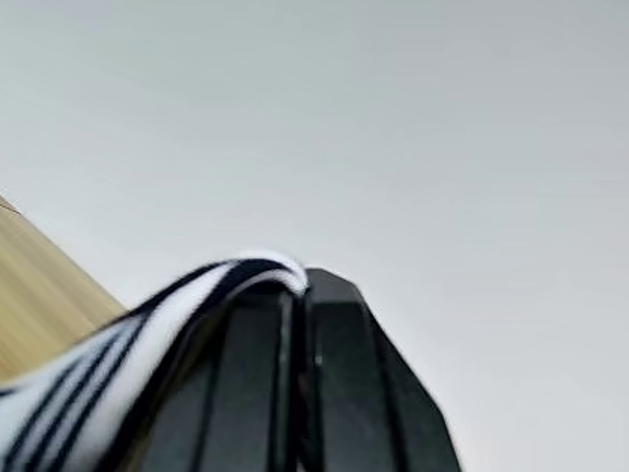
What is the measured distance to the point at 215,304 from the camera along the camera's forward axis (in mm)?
70

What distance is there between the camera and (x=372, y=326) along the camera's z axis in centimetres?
7.0

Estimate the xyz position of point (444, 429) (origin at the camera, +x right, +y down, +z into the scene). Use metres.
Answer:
(0.017, 0.025, 0.062)

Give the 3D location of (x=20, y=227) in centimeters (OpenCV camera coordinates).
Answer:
(-45.4, -1.3, 65.8)

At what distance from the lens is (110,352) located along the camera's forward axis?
0.064 meters

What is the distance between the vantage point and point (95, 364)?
2.49 inches

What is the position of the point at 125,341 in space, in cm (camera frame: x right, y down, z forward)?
(-2.8, 1.6, 6.4)

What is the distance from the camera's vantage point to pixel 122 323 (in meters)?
0.067

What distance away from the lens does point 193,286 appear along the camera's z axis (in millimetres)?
71

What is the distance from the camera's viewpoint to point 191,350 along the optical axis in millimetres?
66

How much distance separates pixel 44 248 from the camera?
0.650m

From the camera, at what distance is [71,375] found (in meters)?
0.063
